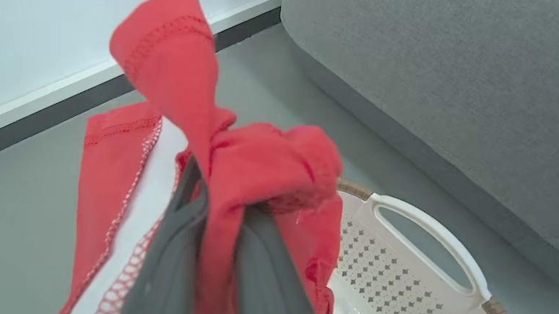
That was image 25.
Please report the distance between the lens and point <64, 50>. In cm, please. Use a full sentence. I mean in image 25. Along the camera's viewing axis, point <64, 50> is 41.6 cm out.
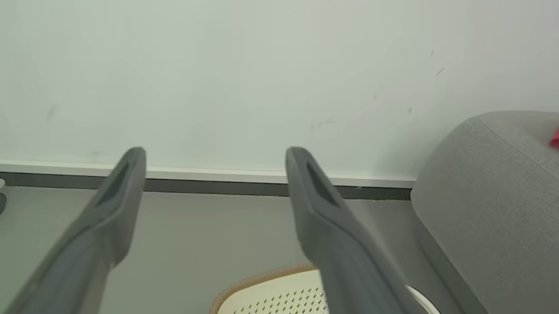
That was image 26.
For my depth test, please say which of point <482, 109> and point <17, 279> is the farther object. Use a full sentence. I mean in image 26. Measured from the camera, the farther of point <482, 109> and point <17, 279> is point <482, 109>.
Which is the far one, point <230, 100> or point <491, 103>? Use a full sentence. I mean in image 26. Comparing how far point <230, 100> and point <491, 103> are from the camera, the farther is point <491, 103>.
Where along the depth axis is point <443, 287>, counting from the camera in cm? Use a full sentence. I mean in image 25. The camera sees point <443, 287> at a depth of 32.0 cm.
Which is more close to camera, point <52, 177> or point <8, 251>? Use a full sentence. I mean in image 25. Of the two, point <52, 177> and point <8, 251>, the one nearest the camera is point <8, 251>.
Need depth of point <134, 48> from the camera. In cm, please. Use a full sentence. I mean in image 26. The estimated depth of point <134, 48> from the camera is 60.6 cm.
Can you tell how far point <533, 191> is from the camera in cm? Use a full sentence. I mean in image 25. Along the camera's viewing axis, point <533, 191> is 37.1 cm out.
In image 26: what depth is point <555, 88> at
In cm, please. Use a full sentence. The range from the camera to point <555, 88> is 87.2 cm.
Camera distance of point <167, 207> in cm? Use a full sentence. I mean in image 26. From where the picture was taken, point <167, 207> is about 76.2 cm away.
